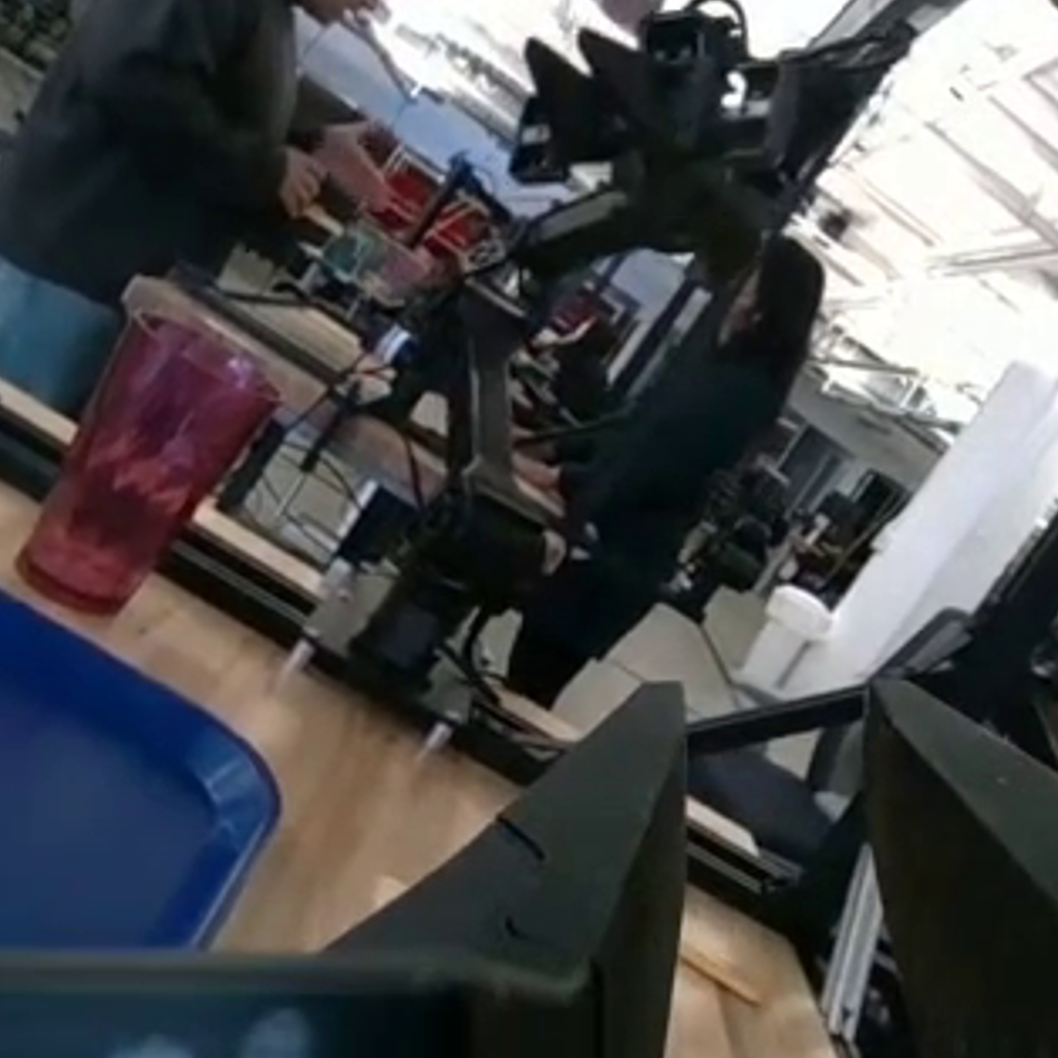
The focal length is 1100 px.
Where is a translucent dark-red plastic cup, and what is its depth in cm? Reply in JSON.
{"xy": [183, 402], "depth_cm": 59.9}
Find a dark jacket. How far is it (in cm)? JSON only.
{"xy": [129, 197], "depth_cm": 149.2}
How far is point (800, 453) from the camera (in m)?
5.271
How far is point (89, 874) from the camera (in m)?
0.423
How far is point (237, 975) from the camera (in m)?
0.035
